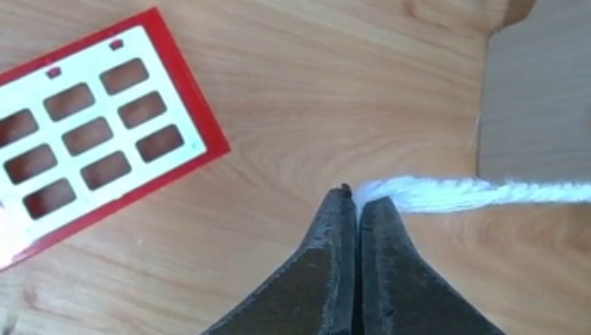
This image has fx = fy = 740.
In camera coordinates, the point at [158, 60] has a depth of 28.7 cm.
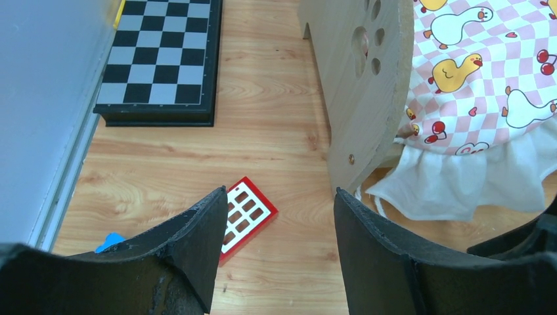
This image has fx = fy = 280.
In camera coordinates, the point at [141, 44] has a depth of 44.1 cm.
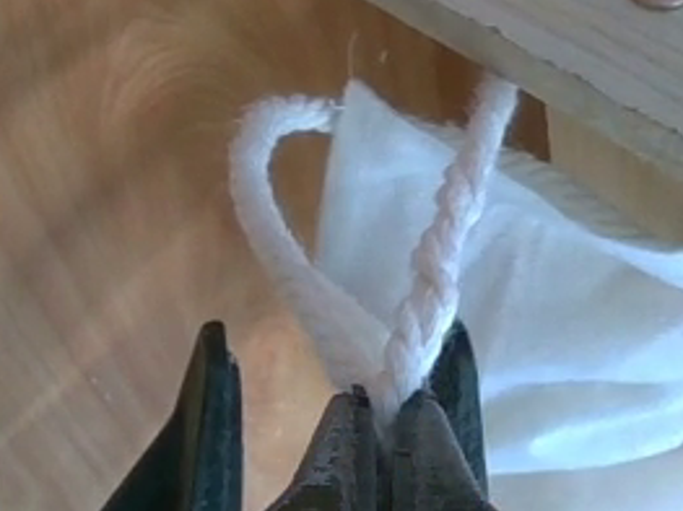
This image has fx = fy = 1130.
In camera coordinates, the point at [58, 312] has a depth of 27.0 cm.
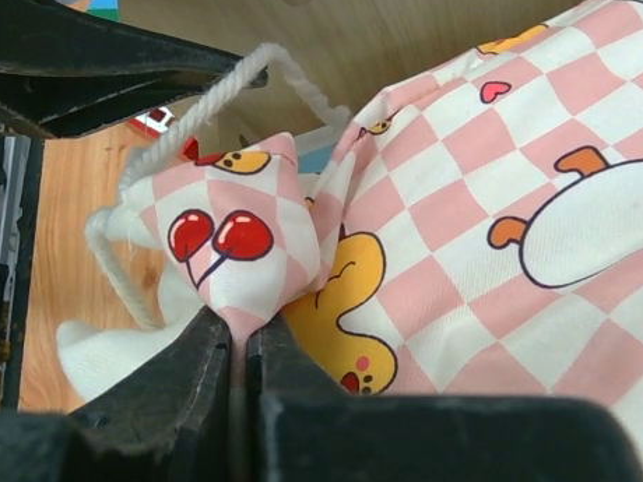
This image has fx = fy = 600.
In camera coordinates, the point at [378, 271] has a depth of 15.1 cm.
